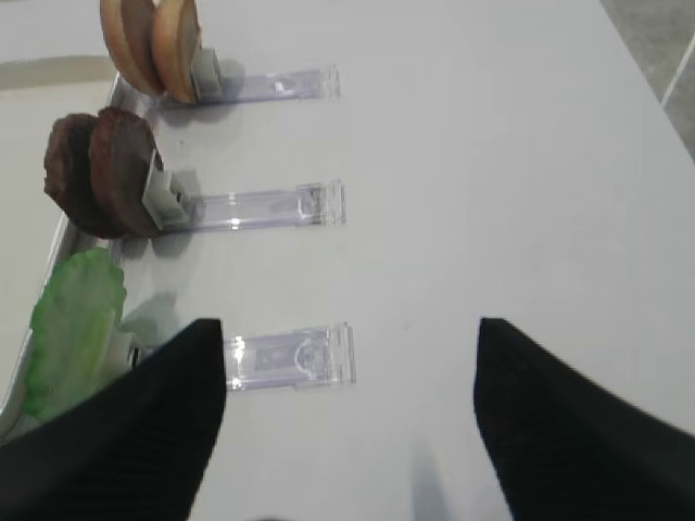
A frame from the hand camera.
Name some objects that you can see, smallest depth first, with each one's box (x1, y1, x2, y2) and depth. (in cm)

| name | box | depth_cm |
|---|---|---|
| green toy lettuce | [24, 249, 130, 421] | 27.6 |
| clear plastic holder | [225, 323, 356, 392] | 33.7 |
| brown toy patty | [43, 114, 123, 239] | 33.8 |
| brown toy patty | [89, 107, 160, 237] | 34.6 |
| clear plastic holder | [142, 151, 346, 233] | 38.9 |
| tan toy bun | [100, 0, 165, 96] | 40.7 |
| tan toy bun | [151, 0, 201, 104] | 41.3 |
| clear plastic holder | [160, 48, 340, 110] | 47.9 |

